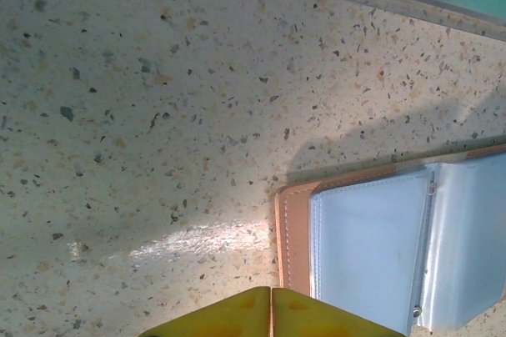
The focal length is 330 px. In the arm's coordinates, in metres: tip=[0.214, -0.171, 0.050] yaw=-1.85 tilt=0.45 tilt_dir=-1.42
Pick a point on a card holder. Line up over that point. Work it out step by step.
Card holder: pixel (415, 242)
Going straight down, the gripper lands at: (230, 244)
Error right in the picture ≈ 0.086 m
Error up in the picture ≈ -0.010 m
Picture right, in the arm's axes = (cos(yaw), sin(yaw)) = (cos(-1.85), sin(-1.85)) = (-0.276, -0.961)
Picture up, in the arm's axes = (-sin(yaw), cos(yaw)) = (0.961, -0.276)
Move = error right · picture right + error up · picture up = 0.086 · (-0.276, -0.961) + (-0.010) · (0.961, -0.276) = (-0.033, -0.080) m
Goal = tip + move = (0.214, -0.171) + (-0.033, -0.080) = (0.181, -0.251) m
Distance to move = √((-0.033)² + (-0.080)²) = 0.087 m
Lined up to begin with (within 0.02 m)? 0.087 ≥ 0.02, so no
